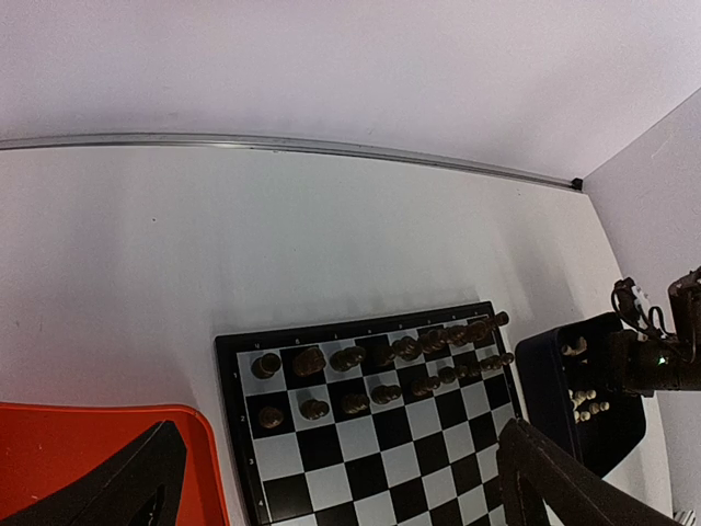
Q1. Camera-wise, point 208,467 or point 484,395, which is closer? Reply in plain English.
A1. Going with point 208,467.

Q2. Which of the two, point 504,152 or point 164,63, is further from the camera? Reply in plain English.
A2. I think point 504,152.

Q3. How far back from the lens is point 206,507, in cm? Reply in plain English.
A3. The camera is 21.2 cm from point 206,507.

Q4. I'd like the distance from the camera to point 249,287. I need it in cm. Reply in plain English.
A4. That's 30.1 cm.

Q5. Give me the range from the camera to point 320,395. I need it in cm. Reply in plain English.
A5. Roughly 27.0 cm from the viewpoint.

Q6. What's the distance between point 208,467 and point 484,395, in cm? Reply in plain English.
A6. Straight line: 25.4 cm.

